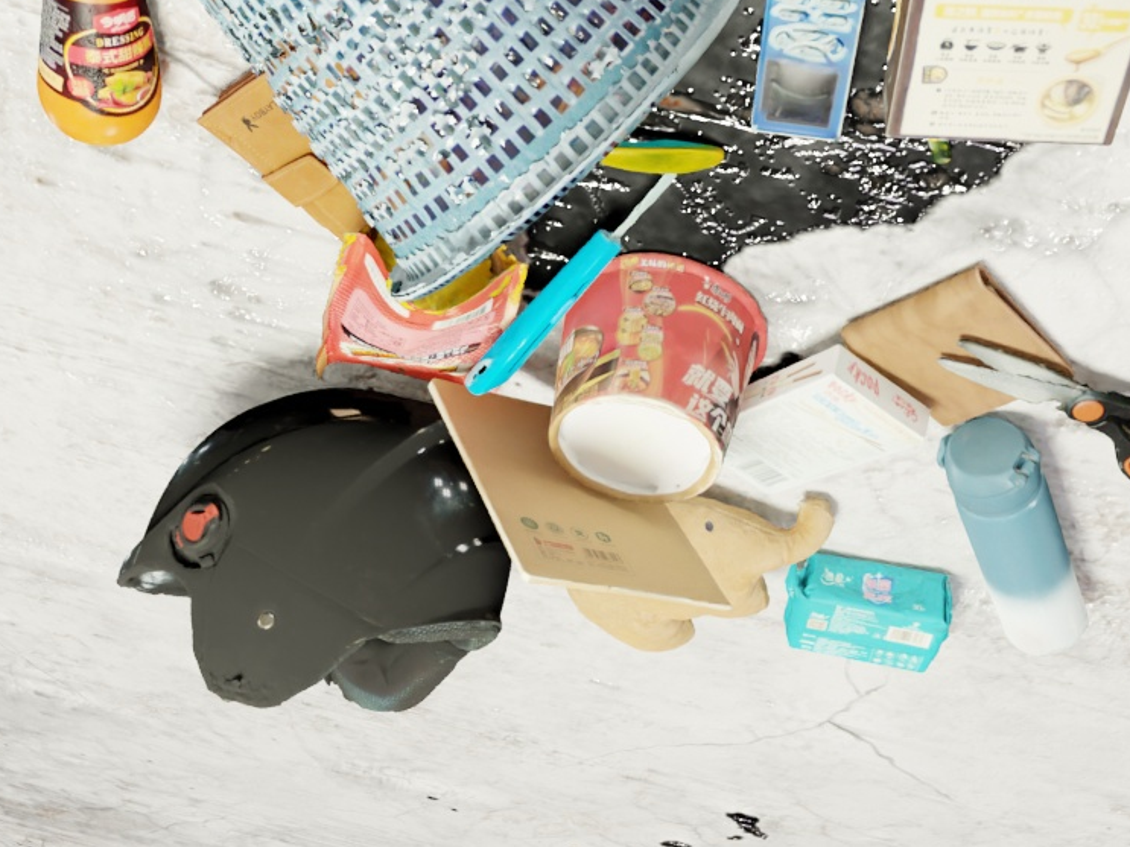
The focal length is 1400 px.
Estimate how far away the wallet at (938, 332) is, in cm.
87.5
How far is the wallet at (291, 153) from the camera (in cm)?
82.2
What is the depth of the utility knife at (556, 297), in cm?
85.1
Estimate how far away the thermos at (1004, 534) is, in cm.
98.0
